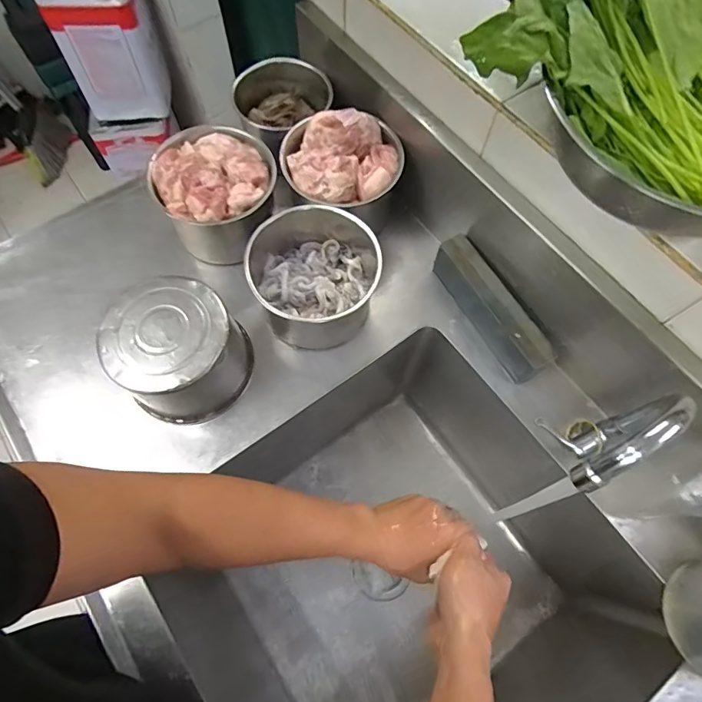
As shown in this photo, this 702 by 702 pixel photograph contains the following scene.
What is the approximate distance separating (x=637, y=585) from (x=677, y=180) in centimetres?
68.0

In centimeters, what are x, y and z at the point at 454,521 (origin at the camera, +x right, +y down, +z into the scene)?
(11.6, 19.1, 50.7)

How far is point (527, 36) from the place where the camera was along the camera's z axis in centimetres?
40.6

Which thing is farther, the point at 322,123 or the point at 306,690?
the point at 306,690

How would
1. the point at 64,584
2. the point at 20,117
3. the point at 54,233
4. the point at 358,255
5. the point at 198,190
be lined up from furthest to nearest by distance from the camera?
the point at 20,117, the point at 54,233, the point at 358,255, the point at 198,190, the point at 64,584

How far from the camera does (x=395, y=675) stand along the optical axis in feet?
2.59

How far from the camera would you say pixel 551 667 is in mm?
834

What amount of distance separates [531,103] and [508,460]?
67.5cm

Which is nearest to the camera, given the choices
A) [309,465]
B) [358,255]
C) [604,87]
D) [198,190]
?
[604,87]

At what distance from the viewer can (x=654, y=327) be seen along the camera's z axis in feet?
1.70

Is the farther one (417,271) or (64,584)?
(417,271)

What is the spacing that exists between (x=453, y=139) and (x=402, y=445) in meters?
0.62

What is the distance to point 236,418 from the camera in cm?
63.4

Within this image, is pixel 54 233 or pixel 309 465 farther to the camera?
pixel 309 465

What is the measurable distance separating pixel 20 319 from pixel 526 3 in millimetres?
775

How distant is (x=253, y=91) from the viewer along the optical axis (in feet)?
2.56

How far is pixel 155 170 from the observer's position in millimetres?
639

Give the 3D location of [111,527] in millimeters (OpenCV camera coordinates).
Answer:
(-183, 135, 344)

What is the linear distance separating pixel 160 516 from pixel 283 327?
321 mm

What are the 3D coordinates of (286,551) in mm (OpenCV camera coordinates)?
(-62, 195, 439)

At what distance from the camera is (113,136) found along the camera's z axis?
64.95 inches

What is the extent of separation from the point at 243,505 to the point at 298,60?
2.391 ft

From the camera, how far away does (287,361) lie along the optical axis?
66.8 centimetres
